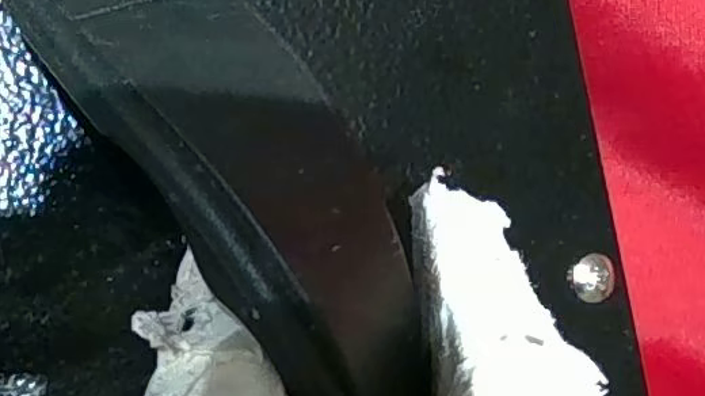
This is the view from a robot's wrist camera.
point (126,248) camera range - 5.1 inches.
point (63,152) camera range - 5.0 inches.
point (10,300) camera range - 4.9 inches.
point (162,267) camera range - 5.2 inches.
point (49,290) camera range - 5.0 inches.
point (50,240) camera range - 5.0 inches.
